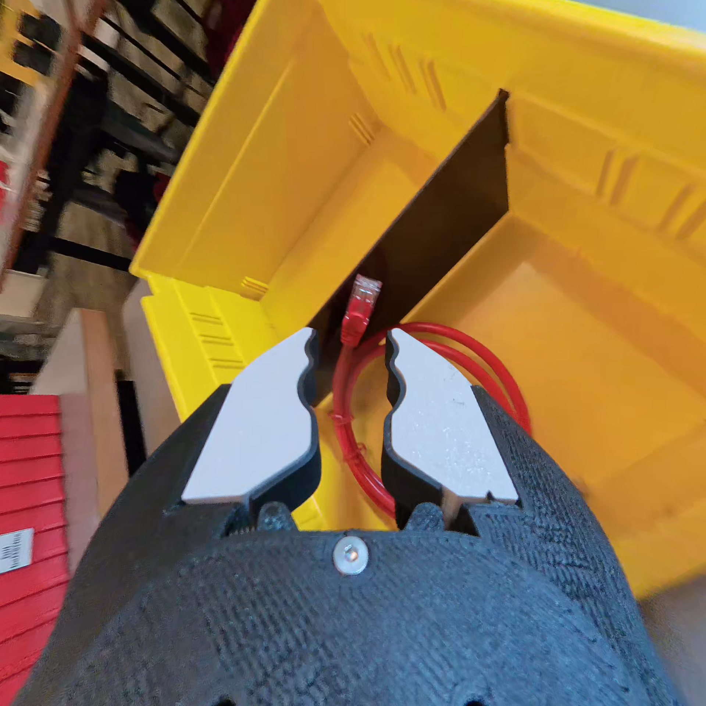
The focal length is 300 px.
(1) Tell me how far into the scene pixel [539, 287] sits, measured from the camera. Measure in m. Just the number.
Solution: 0.161
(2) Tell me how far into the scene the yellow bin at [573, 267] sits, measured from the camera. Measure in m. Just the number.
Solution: 0.153
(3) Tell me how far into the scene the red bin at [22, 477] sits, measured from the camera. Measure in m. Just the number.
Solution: 0.378
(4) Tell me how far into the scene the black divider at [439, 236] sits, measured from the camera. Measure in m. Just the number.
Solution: 0.147
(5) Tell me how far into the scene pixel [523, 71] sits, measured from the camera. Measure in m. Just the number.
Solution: 0.095
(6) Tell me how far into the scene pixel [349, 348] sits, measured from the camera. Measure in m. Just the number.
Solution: 0.166
